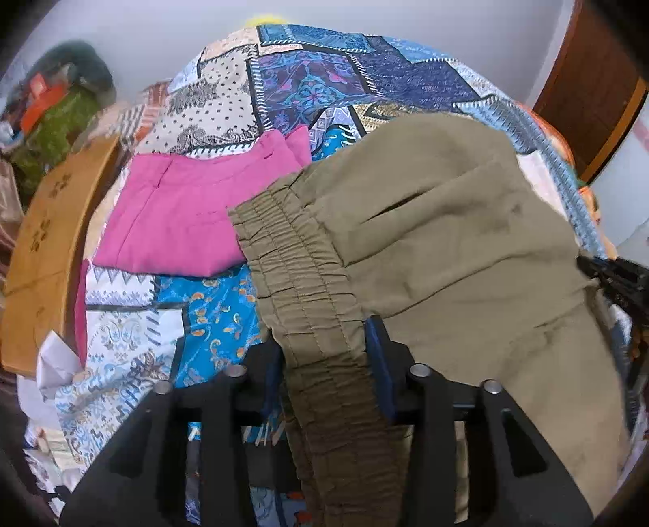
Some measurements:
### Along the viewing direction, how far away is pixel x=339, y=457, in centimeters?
8.6 cm

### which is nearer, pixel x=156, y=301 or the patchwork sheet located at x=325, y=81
Pixel x=156, y=301

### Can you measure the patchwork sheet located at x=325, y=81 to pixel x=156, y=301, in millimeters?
405 mm

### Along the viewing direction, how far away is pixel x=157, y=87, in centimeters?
48.0 cm

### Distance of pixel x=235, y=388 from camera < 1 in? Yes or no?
No

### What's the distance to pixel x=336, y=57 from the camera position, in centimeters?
36.5 cm

